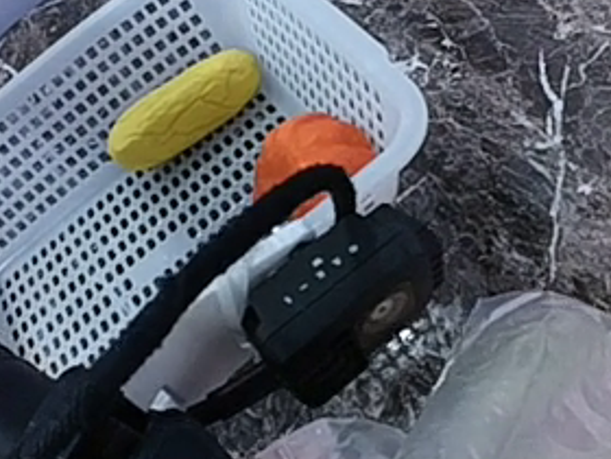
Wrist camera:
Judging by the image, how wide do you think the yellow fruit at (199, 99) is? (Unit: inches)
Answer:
1.7
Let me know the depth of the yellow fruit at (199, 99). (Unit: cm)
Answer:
49.9
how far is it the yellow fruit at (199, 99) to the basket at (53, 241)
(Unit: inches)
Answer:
6.2
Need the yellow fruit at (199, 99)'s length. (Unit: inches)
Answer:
4.7
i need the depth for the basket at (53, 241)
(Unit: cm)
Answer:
53.5
